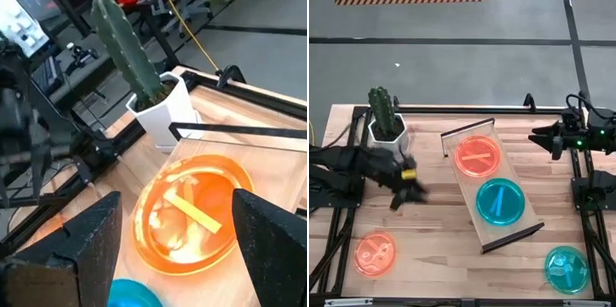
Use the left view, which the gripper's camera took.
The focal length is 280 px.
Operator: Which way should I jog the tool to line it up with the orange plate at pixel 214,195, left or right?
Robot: For the orange plate at pixel 214,195, it's right.
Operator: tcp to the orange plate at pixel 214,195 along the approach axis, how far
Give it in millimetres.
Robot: I'd say 199 mm.
